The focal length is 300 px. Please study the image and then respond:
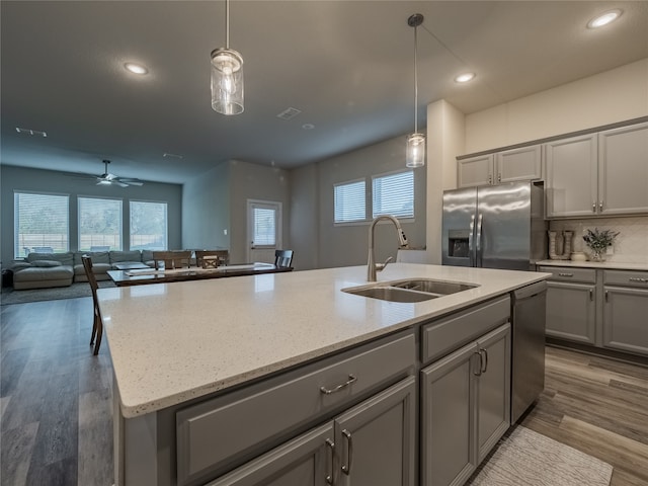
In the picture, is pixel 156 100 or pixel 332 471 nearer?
pixel 332 471

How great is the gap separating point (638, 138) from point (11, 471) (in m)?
5.12

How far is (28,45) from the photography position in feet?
8.91

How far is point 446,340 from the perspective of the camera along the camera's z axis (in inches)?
45.9

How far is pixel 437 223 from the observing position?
390cm

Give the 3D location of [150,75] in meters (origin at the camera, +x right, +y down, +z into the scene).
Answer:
(-1.86, -1.79, 3.21)

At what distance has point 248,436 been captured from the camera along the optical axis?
0.63 meters

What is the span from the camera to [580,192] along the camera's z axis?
311cm

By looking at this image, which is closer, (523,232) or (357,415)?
(357,415)

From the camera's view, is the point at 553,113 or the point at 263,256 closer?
the point at 553,113

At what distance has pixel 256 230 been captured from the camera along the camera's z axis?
696cm

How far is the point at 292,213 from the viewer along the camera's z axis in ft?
24.5

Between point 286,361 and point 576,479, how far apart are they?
175 cm

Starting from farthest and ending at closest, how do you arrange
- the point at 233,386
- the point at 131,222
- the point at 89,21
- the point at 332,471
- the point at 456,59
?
the point at 131,222, the point at 456,59, the point at 89,21, the point at 332,471, the point at 233,386

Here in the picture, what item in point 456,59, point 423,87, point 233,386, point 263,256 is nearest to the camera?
point 233,386

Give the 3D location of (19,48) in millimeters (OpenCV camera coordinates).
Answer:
(-2794, -1790, 2754)

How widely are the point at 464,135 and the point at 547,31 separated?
1.68 metres

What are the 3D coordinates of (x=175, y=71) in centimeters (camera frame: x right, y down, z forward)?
(-155, -179, 313)

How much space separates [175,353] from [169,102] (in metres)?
4.08

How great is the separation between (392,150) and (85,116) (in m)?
4.68

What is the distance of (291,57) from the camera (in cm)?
290

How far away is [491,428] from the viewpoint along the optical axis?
4.91 ft

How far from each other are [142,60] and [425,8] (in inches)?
104
